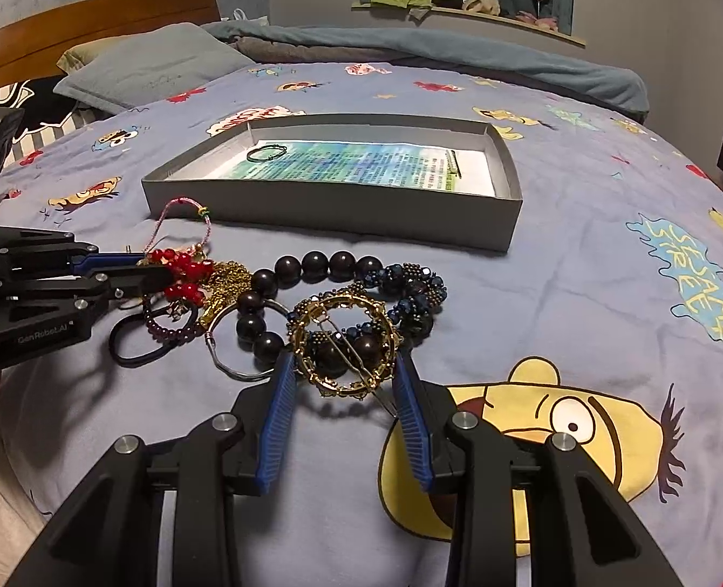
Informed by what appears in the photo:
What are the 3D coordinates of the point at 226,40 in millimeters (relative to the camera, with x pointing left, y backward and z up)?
(572, -1048, 1107)

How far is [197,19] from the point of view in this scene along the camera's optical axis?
113.0 centimetres

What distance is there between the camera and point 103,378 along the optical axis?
0.140m

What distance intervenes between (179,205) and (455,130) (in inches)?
11.09

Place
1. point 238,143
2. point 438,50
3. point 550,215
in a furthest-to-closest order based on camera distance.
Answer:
point 438,50, point 238,143, point 550,215

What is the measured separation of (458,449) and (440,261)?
0.130 metres

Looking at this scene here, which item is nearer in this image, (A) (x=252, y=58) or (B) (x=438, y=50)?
(B) (x=438, y=50)

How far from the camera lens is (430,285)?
0.502 ft

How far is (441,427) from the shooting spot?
78 millimetres

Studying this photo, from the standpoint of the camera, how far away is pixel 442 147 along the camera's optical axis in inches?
12.94

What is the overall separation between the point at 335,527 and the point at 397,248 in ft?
0.498

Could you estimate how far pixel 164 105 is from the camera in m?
0.593

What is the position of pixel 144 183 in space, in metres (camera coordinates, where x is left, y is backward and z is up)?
(0.183, -0.227, 0.092)

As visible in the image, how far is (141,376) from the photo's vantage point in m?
0.143

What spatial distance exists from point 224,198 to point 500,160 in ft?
0.732

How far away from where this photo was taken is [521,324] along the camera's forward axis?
0.147 metres

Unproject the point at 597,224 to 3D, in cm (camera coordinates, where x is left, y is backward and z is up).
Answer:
(-19.8, -22.1, 5.4)

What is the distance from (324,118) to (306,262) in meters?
0.249

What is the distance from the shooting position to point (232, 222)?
0.741 feet

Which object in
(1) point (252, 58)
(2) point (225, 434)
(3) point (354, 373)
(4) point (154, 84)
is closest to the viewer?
(2) point (225, 434)

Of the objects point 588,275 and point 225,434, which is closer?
point 225,434

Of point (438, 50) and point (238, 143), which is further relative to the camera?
point (438, 50)

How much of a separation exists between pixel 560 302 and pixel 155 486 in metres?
0.188
